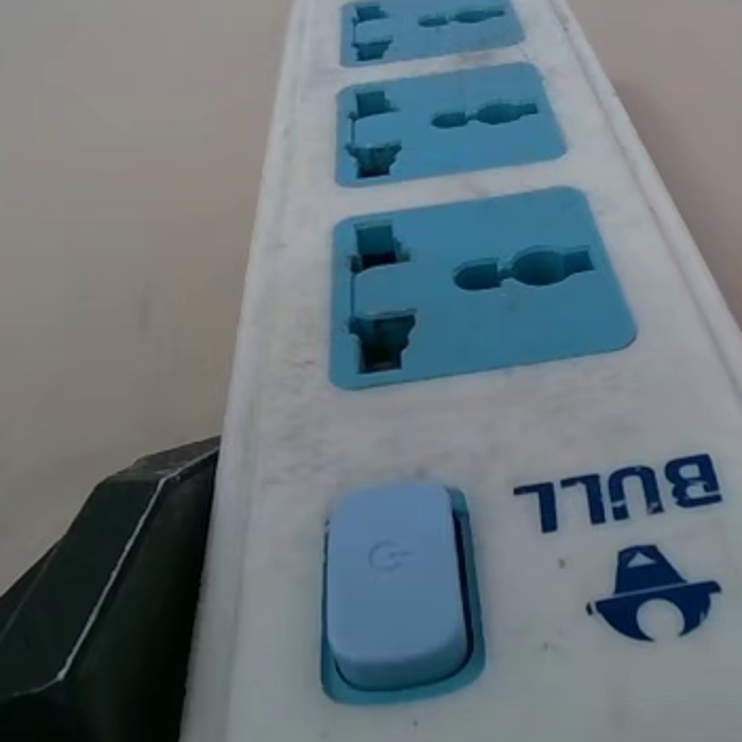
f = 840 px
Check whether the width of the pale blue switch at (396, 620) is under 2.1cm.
yep

